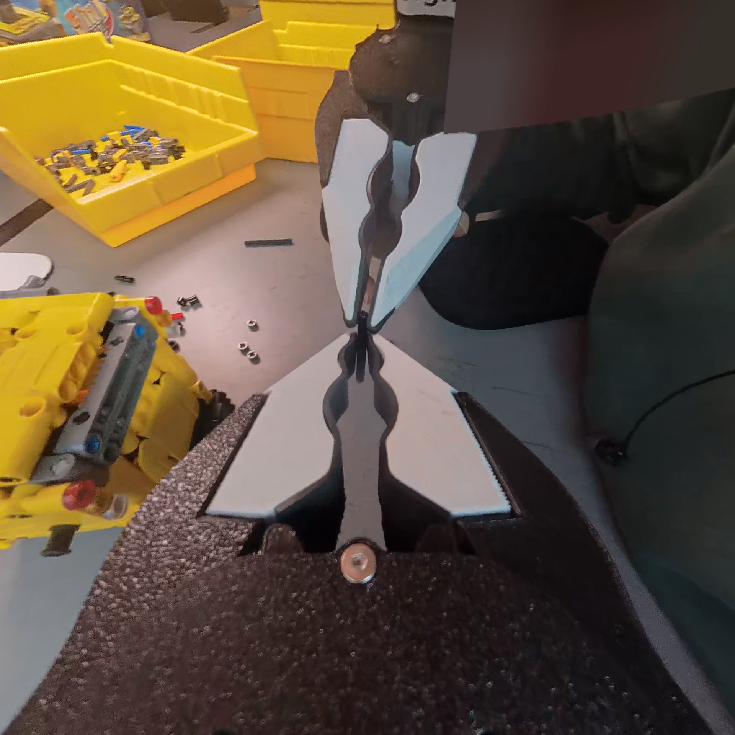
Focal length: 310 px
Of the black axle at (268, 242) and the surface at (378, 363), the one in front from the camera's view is the surface at (378, 363).
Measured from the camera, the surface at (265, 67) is 33.4 centimeters away.
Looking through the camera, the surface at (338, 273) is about 13.5 centimeters away.
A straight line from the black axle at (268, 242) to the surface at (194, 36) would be 63.4 centimeters long.
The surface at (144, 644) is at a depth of 4.3 centimeters.
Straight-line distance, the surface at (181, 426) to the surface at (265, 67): 39.9 centimeters.
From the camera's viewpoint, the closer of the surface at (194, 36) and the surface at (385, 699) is the surface at (385, 699).
